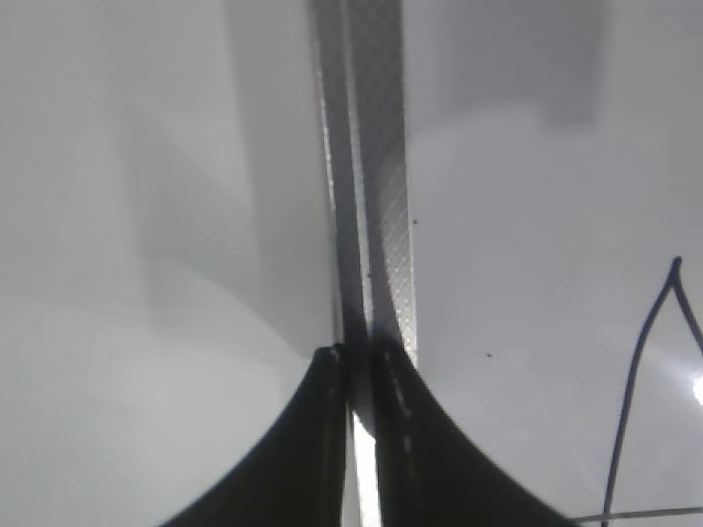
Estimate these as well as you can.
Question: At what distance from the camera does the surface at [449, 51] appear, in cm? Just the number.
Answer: 13.8

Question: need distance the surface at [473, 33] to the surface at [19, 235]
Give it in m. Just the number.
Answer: 0.130

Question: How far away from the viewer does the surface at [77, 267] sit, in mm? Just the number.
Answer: 149

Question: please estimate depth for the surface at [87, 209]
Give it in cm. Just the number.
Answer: 14.4

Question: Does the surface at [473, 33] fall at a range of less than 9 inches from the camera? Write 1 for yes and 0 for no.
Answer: 1

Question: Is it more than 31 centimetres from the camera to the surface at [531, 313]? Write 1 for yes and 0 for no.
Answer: 0

